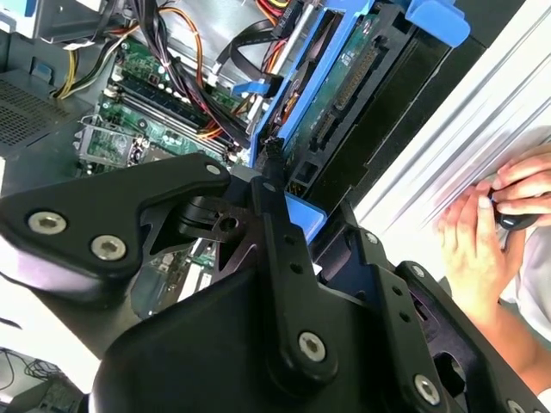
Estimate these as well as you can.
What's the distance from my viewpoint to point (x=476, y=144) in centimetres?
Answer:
41.4
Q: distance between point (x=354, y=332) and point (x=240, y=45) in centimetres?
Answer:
30.7
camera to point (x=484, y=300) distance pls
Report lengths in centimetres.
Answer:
47.2
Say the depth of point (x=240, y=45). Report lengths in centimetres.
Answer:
32.3
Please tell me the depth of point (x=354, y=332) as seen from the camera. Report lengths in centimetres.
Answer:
8.1
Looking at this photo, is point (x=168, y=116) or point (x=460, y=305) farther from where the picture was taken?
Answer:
point (x=460, y=305)
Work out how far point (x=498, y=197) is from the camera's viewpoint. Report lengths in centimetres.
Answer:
40.5
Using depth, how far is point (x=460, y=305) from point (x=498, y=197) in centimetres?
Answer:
18.8
